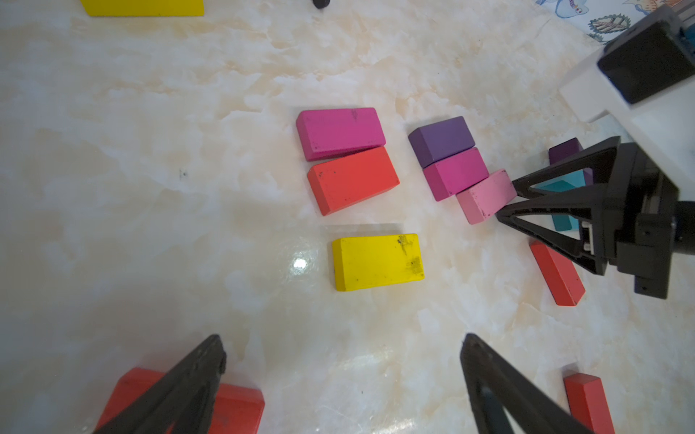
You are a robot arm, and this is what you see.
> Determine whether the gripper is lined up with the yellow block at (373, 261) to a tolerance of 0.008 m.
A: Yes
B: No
B
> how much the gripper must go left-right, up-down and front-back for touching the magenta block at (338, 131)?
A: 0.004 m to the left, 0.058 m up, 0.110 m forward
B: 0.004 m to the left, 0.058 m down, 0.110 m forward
A
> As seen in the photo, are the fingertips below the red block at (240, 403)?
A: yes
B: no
B
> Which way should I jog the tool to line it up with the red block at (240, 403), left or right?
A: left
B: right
A
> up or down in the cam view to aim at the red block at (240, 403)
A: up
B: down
B
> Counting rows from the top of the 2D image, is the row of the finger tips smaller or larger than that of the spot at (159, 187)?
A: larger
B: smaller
A
